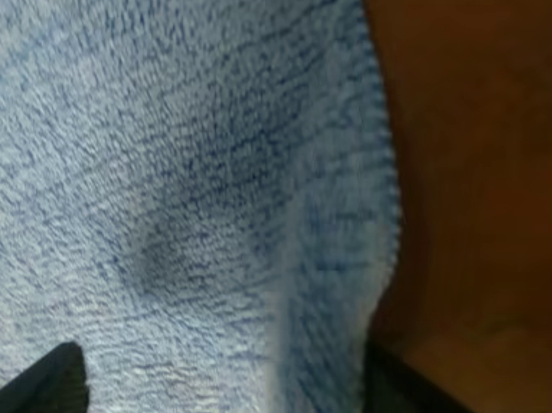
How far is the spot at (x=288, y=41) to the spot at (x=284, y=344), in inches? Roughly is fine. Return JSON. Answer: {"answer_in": 2}
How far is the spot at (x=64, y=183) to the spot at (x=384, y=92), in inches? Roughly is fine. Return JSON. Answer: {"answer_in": 3}
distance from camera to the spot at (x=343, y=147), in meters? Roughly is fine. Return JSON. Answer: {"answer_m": 0.08}
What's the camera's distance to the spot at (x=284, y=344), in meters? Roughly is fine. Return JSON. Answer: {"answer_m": 0.09}
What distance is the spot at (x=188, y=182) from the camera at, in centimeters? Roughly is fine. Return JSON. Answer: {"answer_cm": 9}
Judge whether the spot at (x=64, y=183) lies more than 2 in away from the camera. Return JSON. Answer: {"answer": true}
